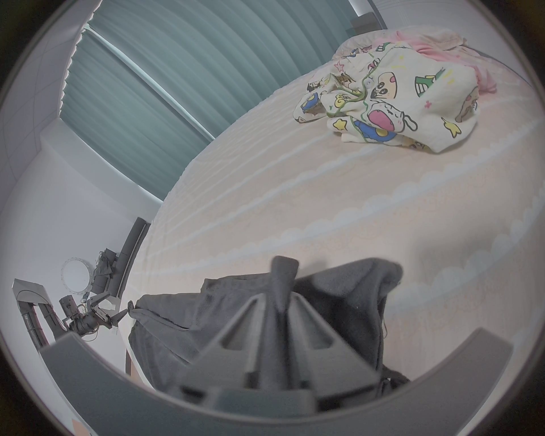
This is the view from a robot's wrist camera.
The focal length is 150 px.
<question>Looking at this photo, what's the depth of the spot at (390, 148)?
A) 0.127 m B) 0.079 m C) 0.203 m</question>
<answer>A)</answer>
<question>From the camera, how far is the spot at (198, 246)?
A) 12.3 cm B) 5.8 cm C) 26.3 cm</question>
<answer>C)</answer>
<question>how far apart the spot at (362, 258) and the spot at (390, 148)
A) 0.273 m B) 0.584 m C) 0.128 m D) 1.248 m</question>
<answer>C)</answer>
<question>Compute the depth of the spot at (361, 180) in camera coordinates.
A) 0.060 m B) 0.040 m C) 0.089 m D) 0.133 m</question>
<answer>D)</answer>
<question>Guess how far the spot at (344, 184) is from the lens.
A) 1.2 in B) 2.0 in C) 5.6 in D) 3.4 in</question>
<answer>C)</answer>
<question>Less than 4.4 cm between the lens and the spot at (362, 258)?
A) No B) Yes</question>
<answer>A)</answer>
